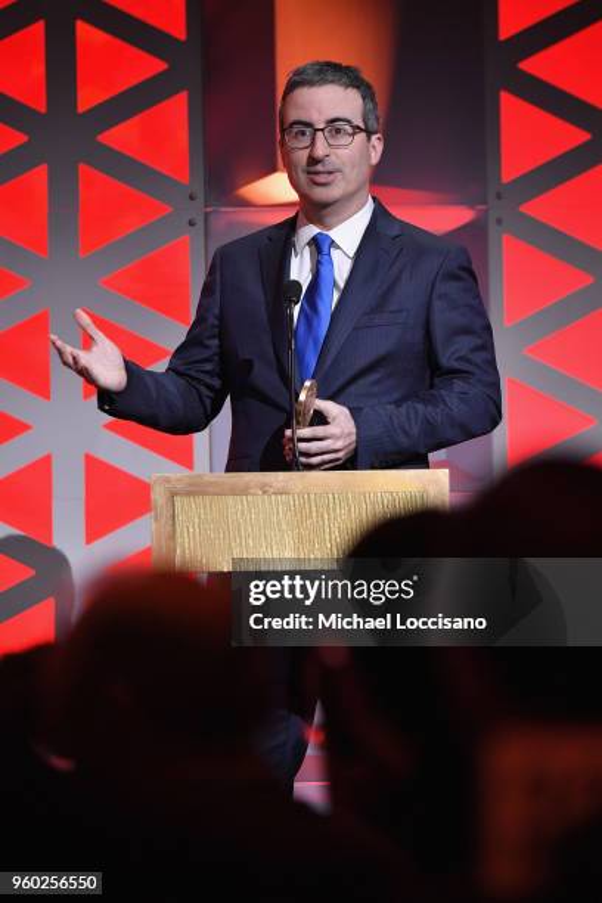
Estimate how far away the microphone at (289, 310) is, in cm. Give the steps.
Edge pixels: (291, 279), (291, 469)
Real span across the view ≈ 28.9 cm
Apparent span = 469 − 279 = 190 px
Focal length ≈ 5050 px
Depth = focal length × real span / apparent span = 5050 × 28.9 / 190 = 768.1 cm
